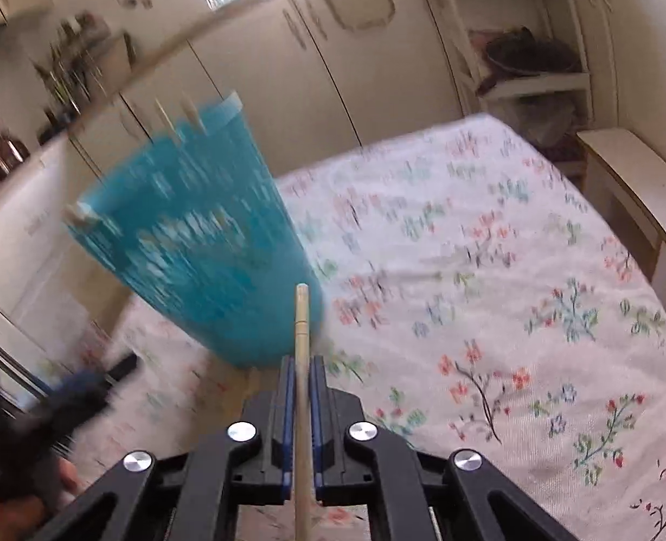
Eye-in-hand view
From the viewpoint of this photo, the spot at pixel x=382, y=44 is 0.82 m away.
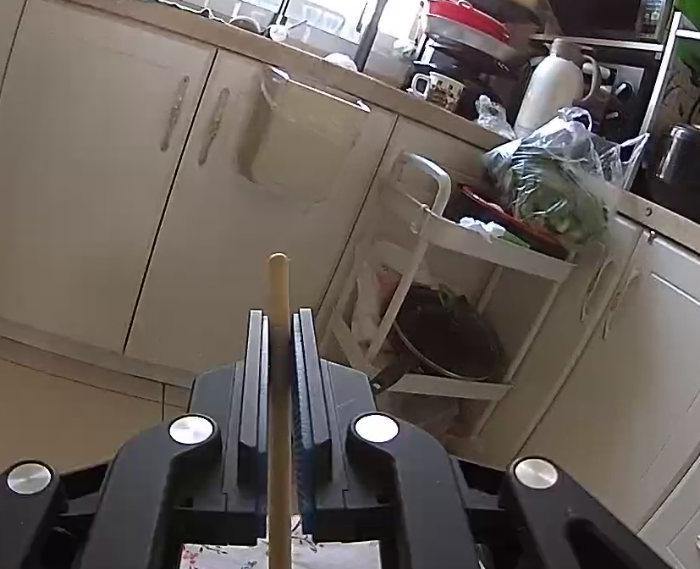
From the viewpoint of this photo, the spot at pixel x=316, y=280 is 1.07 m away.
